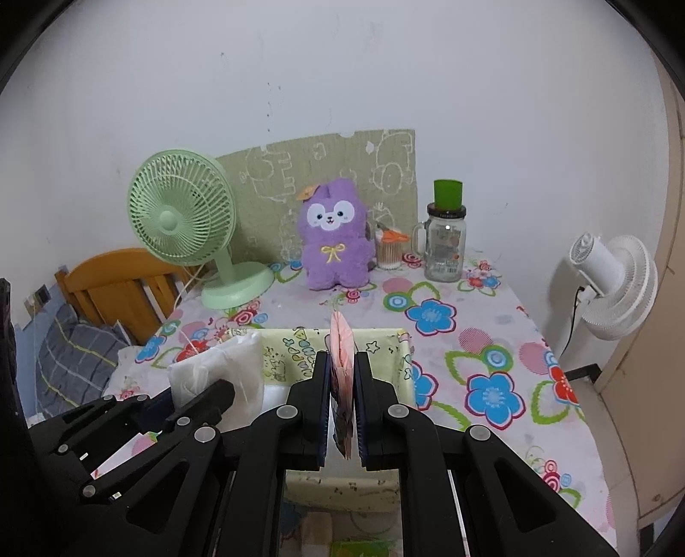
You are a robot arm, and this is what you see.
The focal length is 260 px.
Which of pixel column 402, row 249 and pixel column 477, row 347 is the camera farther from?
pixel column 402, row 249
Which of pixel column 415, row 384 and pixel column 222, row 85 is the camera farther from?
pixel column 222, row 85
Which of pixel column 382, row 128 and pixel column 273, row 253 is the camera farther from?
pixel column 273, row 253
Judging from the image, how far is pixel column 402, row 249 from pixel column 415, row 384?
around 307 mm
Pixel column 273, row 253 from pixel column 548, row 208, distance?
around 717 mm
